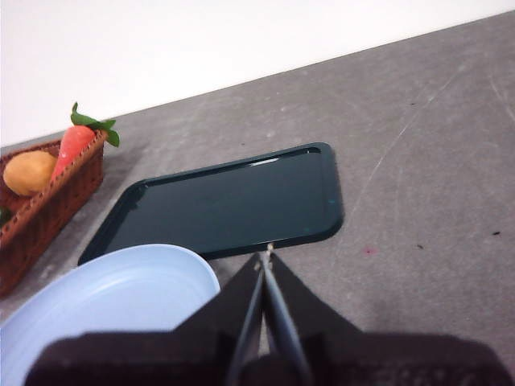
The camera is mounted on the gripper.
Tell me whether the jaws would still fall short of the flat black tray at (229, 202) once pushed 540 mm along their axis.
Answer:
No
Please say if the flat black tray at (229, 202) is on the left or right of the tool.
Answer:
left
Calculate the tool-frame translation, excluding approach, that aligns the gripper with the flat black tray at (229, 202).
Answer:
Left: 36 mm; down: 78 mm
